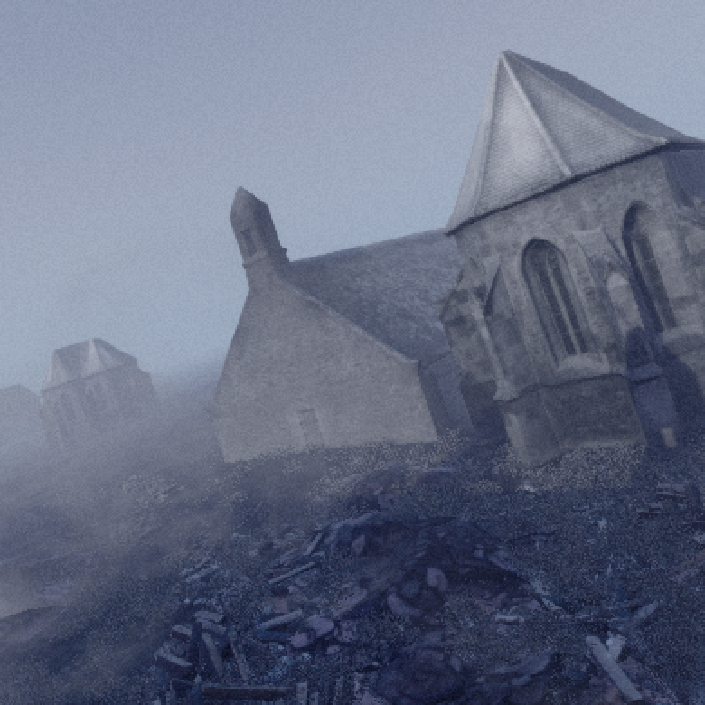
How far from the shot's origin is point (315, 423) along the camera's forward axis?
2802 cm

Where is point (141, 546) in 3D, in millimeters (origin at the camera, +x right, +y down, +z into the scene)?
(-7823, 7086, 20972)

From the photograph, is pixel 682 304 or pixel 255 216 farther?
pixel 255 216

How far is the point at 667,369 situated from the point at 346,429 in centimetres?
1382

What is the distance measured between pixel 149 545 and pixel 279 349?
10577 mm

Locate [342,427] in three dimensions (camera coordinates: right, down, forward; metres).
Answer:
(-0.62, 3.36, 26.81)

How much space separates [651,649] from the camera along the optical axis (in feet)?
30.5

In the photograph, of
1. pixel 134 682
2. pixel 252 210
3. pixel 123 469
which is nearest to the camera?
pixel 134 682

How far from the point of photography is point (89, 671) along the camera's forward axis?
1355cm

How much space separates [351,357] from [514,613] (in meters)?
15.1

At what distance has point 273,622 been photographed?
13.2 metres

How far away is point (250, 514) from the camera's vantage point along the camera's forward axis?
21.3m

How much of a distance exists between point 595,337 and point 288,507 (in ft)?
38.7

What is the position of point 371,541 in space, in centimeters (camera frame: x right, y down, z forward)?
(37, 471, 1506)

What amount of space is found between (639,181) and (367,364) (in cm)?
1227

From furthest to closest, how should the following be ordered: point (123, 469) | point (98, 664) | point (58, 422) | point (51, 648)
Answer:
point (58, 422) → point (123, 469) → point (51, 648) → point (98, 664)

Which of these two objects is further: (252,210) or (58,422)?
(58,422)

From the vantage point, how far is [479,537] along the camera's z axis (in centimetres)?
1360

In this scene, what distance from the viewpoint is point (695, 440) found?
53.9 ft

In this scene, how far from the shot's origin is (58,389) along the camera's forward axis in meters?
70.2

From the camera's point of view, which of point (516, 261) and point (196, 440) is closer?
point (516, 261)

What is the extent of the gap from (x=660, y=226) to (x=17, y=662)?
21.1 meters

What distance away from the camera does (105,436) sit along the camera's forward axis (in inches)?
2637
